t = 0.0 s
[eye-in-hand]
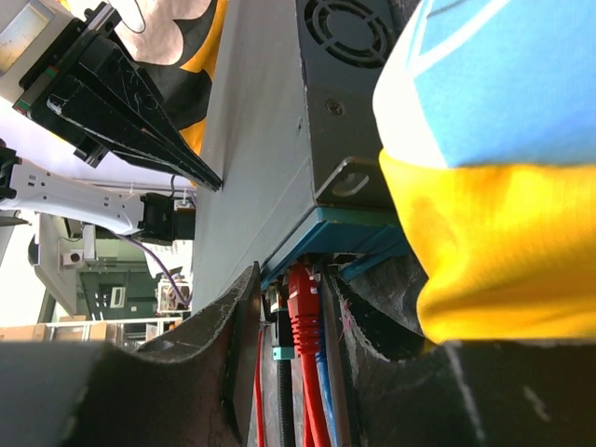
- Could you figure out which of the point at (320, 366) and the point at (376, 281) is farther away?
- The point at (376, 281).
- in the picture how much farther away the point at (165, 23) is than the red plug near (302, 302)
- 364 mm.
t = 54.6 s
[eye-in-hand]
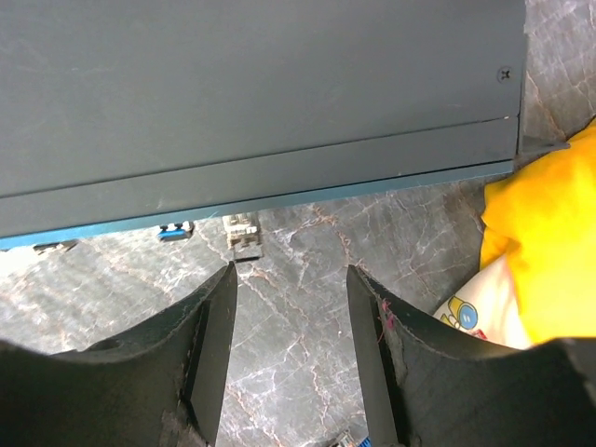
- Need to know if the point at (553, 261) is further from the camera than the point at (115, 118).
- Yes.
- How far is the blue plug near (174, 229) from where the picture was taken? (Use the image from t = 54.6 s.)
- 150 mm.
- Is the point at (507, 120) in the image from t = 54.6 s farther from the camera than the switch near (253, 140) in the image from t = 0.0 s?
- No.
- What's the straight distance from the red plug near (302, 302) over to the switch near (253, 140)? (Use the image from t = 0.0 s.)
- 92 mm.
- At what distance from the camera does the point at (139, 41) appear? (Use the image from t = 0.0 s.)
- 521 mm.
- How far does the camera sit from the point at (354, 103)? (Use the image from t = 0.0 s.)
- 119 mm.
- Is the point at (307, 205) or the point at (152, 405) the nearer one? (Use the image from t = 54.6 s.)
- The point at (152, 405).
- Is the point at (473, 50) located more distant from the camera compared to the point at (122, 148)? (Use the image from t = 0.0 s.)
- No.
